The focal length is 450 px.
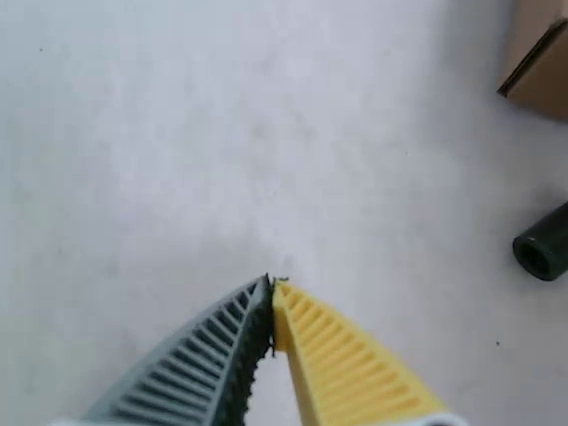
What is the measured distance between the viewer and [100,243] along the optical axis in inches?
6.36

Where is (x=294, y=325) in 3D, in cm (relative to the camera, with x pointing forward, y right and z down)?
(11.2, 0.3, 2.8)

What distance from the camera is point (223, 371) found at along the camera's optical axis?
0.09m

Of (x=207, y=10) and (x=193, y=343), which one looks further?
(x=207, y=10)

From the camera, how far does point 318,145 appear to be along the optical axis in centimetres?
17.4

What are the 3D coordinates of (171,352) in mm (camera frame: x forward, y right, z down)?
(97, -24, 30)

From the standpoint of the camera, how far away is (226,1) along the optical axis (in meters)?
0.20

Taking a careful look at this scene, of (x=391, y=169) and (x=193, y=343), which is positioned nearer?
(x=193, y=343)

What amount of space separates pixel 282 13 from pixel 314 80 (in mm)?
36

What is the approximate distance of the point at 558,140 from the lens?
0.17 m

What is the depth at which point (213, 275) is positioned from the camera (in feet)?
0.52

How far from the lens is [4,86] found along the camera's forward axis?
0.18 meters

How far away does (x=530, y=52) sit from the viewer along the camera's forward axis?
0.499ft

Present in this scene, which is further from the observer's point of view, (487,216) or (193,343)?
(487,216)

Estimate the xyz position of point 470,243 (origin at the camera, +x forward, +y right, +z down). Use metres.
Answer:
(0.161, 0.067, 0.011)

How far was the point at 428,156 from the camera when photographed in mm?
172

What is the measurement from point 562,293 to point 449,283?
0.127ft

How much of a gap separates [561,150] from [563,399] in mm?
90

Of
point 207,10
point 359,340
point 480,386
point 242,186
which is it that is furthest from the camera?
point 207,10

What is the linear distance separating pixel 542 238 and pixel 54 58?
0.642ft

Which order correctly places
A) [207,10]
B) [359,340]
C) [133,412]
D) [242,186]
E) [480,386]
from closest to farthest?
[133,412] → [359,340] → [480,386] → [242,186] → [207,10]

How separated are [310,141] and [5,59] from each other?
12.9cm

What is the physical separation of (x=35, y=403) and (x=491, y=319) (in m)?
0.15
